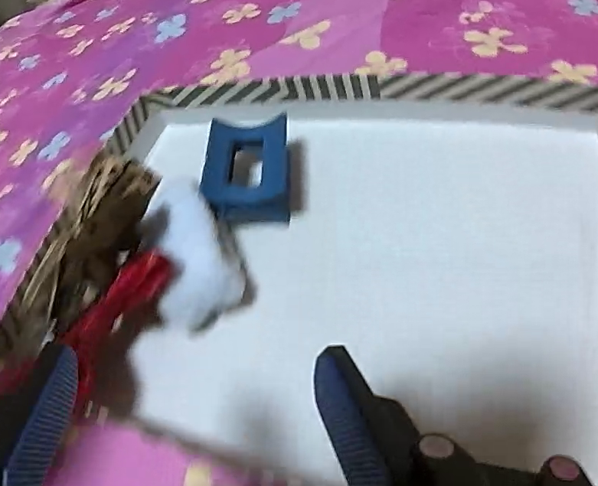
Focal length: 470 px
(1) Estimate the camera's range to the spot at column 89, row 20. (Unit: centimetres) Just the number.
Solution: 59.4
(2) If I'm looking through this camera, how far away is the spot at column 524, row 111? (Unit: centimetres) Just the number.
Solution: 25.0
(3) Distance of the spot at column 373, row 281 from the lens? (Unit: centimetres) Just the number.
Solution: 23.2
(4) In this photo, does the spot at column 385, row 107 lie less than 49 centimeters from the point the shot was taken from?
Solution: Yes
(5) how far away is the spot at column 339, row 201 from the camera in this shot
(Unit: centimetres) Just the number.
Solution: 26.6
(6) How far is it from the spot at column 89, row 20 over to the spot at column 373, row 281? (Unit: centimetres) Just the number.
Solution: 61.0
